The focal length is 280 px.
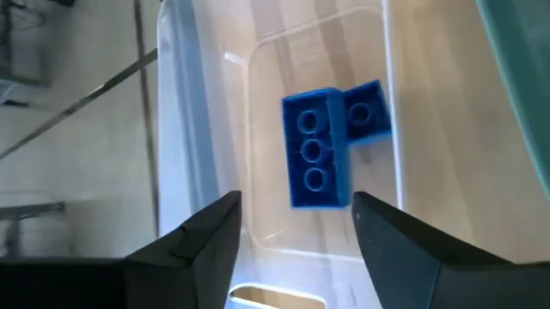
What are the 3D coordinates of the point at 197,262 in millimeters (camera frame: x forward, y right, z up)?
(60, -17, -23)

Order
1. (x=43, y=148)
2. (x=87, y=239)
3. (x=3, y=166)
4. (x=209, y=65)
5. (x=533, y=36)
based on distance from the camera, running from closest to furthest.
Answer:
1. (x=533, y=36)
2. (x=209, y=65)
3. (x=87, y=239)
4. (x=43, y=148)
5. (x=3, y=166)

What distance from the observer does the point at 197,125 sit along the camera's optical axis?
0.681 ft

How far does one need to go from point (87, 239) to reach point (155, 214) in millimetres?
865

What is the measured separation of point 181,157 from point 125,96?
6.551 ft

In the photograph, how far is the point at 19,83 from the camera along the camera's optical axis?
2.440m

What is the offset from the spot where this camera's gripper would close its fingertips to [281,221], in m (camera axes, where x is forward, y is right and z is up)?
(0.105, -0.007, -0.030)

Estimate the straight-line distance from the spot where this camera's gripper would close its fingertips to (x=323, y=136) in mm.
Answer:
54

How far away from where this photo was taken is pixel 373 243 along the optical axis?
8.9 centimetres

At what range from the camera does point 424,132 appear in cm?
16.6

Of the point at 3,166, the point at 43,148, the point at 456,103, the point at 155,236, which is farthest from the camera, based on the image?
the point at 3,166

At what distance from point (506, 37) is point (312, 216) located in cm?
14.5

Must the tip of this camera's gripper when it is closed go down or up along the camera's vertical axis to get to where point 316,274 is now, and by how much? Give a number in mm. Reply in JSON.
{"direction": "down", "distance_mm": 65}

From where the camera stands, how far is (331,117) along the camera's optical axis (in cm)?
14.9

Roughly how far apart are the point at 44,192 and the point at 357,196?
3.248 meters

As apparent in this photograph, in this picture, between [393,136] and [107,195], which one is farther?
[107,195]

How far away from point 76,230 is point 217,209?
8.783 ft

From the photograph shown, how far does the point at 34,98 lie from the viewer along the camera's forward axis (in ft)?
8.922

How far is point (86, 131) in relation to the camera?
7.071ft

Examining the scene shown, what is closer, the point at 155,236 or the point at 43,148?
the point at 155,236

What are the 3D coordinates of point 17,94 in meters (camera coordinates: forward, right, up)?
(2.939, -2.768, 0.664)

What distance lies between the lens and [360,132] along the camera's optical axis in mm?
161

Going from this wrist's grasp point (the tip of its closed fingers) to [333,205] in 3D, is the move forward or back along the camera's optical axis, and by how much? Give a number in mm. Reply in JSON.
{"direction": "forward", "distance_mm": 44}

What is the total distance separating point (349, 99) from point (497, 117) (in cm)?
7.8

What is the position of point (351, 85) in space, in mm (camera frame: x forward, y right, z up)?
(191, 51, 49)

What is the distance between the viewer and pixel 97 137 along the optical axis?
6.777 feet

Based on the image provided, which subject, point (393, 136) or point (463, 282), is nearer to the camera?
point (463, 282)
